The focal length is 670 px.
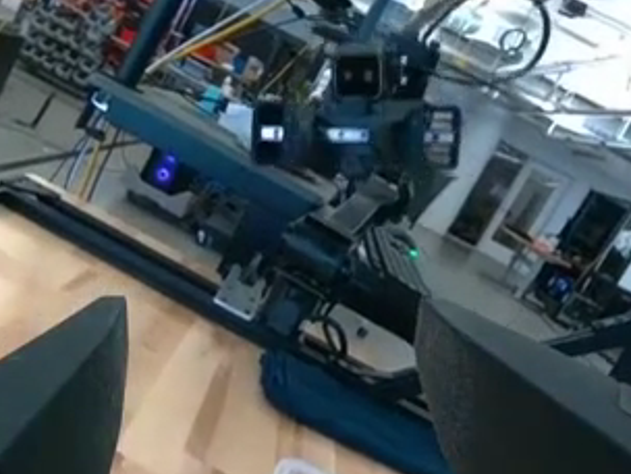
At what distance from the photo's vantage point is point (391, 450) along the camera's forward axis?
0.536 m

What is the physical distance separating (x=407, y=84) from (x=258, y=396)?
309 millimetres

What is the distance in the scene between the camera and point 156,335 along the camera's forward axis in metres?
0.541

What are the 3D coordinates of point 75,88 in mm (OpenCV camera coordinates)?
(-1008, -624, 2694)

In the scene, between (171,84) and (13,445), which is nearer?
(13,445)

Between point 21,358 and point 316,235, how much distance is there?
60.5cm

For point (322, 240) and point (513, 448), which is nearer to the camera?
point (513, 448)

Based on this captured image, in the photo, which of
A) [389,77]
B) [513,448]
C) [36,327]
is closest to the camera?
[513,448]

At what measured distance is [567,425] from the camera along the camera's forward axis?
0.074 metres

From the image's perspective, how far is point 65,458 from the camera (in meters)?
0.073

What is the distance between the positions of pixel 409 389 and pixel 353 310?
0.476ft

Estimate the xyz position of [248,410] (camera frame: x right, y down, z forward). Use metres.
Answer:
(-0.053, 0.131, 0.514)

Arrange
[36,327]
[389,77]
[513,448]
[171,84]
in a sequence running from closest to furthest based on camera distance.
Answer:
[513,448] < [36,327] < [389,77] < [171,84]

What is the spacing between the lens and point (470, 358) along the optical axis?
0.092m

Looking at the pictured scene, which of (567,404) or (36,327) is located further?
(36,327)

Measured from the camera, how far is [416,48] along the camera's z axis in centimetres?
62.6

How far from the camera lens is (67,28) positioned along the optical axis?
8.773 ft

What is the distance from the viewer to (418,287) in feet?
2.500

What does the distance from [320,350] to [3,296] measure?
29.3 centimetres

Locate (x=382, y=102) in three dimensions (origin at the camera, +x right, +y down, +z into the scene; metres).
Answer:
(0.061, -0.126, 0.642)

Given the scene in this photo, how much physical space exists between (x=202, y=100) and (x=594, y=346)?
619 millimetres

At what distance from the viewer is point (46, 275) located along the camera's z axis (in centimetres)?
53.6

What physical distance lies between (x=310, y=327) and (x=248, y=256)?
118mm
